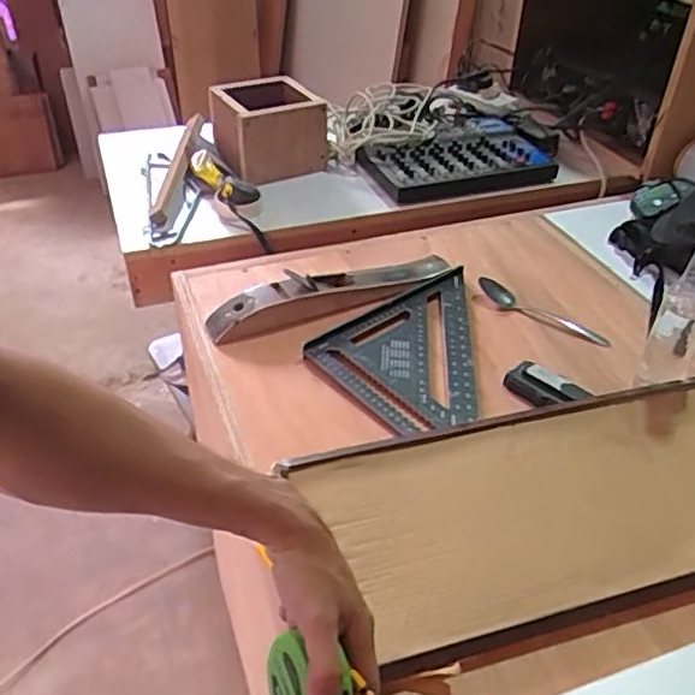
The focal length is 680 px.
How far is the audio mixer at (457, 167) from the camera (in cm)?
130.3
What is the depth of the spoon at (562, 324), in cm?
94.0
